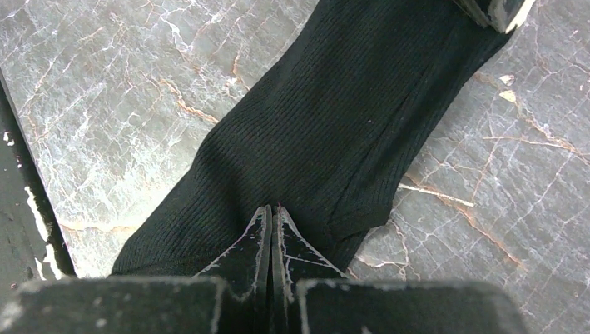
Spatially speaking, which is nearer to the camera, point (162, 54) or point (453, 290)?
point (453, 290)

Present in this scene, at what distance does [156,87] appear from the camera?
0.577 feet

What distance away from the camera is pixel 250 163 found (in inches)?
6.04

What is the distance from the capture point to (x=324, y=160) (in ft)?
0.505

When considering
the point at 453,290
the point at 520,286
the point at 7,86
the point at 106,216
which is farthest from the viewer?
the point at 7,86

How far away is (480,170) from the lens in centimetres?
15.2

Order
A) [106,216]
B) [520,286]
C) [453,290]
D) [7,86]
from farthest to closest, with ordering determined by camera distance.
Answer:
[7,86]
[106,216]
[520,286]
[453,290]

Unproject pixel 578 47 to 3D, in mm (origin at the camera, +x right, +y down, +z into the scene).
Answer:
(118, -50, 157)

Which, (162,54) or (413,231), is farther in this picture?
(162,54)

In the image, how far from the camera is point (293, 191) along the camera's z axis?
0.153 metres

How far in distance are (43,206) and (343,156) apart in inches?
5.85

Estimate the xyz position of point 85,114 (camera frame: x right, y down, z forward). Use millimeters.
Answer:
(-107, -27, 178)

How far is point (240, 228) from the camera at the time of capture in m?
0.153

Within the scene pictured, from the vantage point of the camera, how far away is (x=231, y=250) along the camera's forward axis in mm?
96

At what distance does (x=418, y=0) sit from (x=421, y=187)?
0.267 feet

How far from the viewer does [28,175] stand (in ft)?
0.574

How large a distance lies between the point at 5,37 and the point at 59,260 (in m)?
0.130

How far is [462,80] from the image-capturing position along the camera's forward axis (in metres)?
0.156

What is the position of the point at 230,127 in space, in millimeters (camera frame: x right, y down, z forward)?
(-28, -17, 157)

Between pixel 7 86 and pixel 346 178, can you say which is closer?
pixel 346 178

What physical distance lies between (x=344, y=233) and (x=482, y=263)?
0.180ft

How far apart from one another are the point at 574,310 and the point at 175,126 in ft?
0.595

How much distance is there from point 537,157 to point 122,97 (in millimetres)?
189
